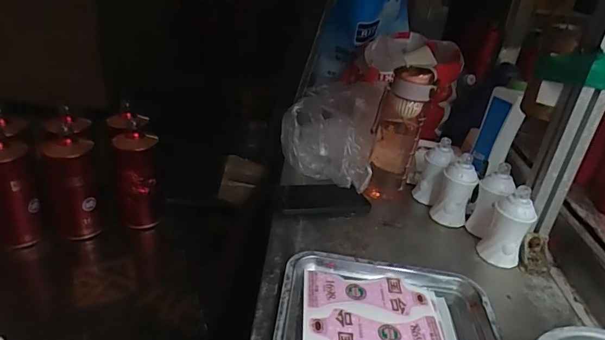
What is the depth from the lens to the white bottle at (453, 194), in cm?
70.2
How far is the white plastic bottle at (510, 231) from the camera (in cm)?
62.0
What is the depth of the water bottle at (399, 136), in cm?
72.8
